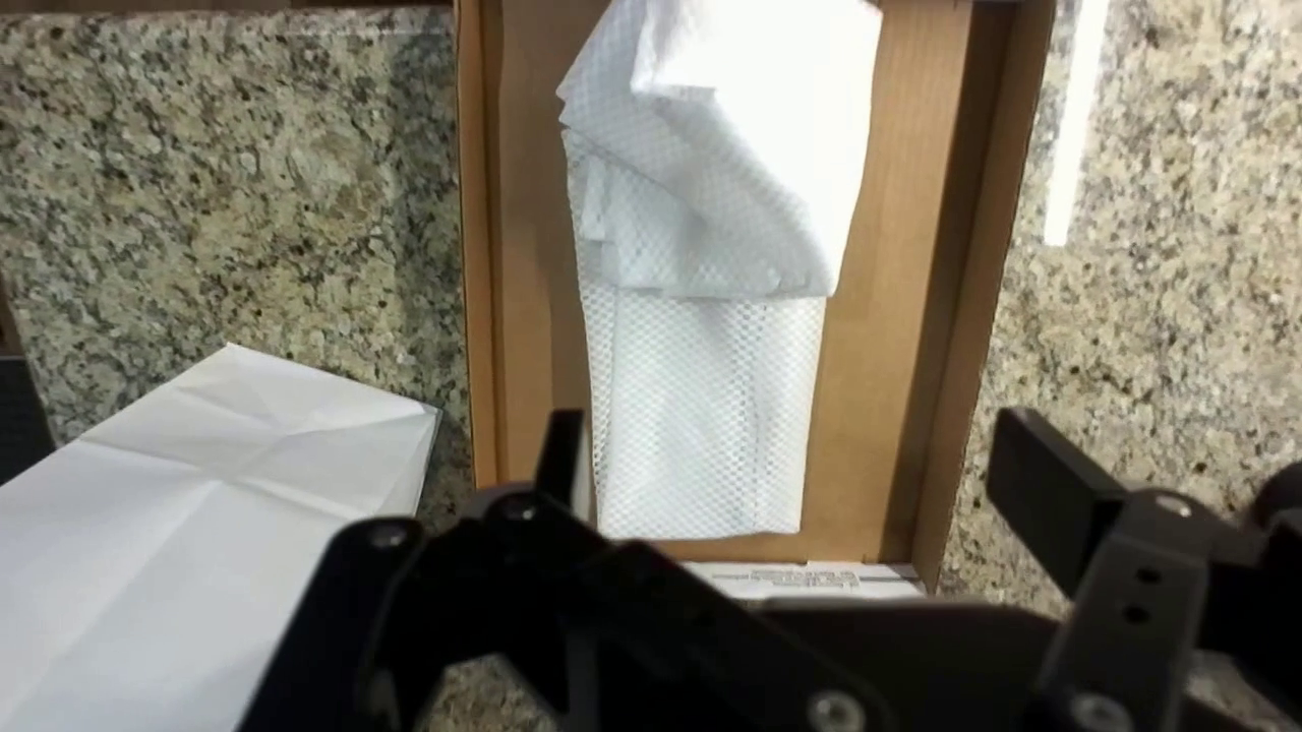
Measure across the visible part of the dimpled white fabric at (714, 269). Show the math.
Real size ≈ 15.9 cm
Endpoints: (578, 269), (839, 269)
Apparent size = 839 - 578 = 261 px
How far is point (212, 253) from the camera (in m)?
0.474
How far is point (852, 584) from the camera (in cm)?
54.3
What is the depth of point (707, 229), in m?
0.404
